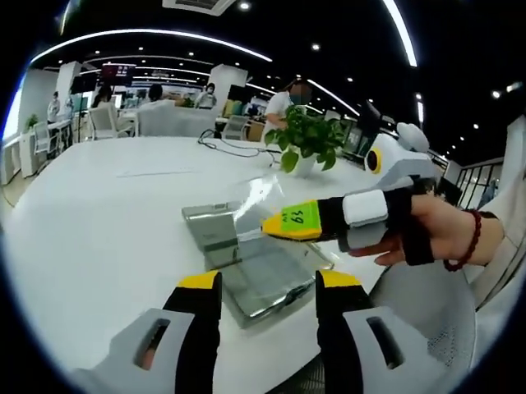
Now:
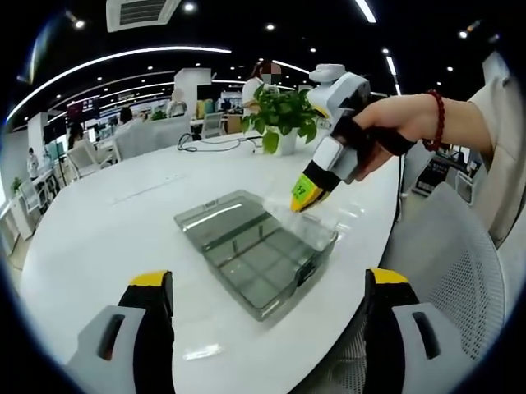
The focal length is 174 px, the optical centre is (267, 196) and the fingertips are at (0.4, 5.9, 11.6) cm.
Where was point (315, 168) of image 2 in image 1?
[334, 209]
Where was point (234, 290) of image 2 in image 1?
[227, 294]
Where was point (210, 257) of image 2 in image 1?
[210, 257]
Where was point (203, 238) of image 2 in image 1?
[207, 238]
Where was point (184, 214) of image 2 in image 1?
[192, 209]
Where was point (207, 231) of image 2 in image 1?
[212, 232]
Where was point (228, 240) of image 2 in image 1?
[231, 246]
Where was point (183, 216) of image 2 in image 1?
[191, 210]
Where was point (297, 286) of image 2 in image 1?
[285, 304]
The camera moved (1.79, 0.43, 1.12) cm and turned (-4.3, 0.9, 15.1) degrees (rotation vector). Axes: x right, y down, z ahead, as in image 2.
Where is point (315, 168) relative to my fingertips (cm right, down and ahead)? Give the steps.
Match in image 1: (334, 209)
Lens distortion: too large to triangulate
Depth by eye ≈ 17.3 cm
Right of the camera ≈ 5.0 cm
Down from the camera ≈ -2.9 cm
From the fingertips = (right, down, depth) − fingertips = (5.0, -2.9, 17.3) − (0.4, 5.9, 11.6) = (4.6, -8.8, 5.7) cm
Between the fingers? no
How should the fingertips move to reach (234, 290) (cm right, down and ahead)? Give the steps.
Match in image 1: (227, 294)
Lens distortion: too large to triangulate
Depth by eye ≈ 16.2 cm
Right of the camera ≈ -3.4 cm
Down from the camera ≈ 10.0 cm
From the fingertips = (right, down, depth) − fingertips = (-3.4, 10.0, 16.2) − (0.4, 5.9, 11.6) = (-3.8, 4.1, 4.6) cm
Between the fingers? no
